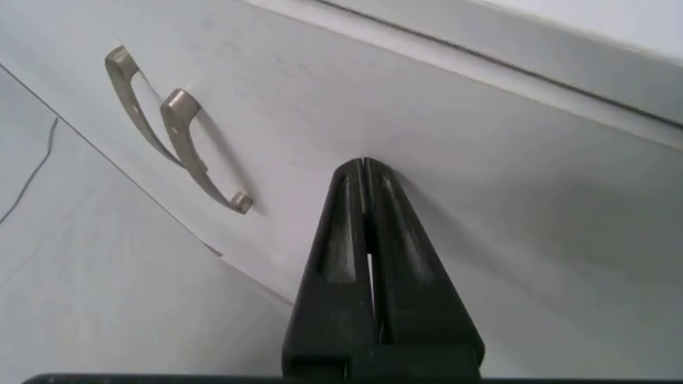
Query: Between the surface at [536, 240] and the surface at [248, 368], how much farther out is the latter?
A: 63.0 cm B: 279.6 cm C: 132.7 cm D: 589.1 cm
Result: A
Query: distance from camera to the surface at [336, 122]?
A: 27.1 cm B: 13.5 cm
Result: B
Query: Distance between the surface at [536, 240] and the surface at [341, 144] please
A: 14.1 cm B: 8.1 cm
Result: B
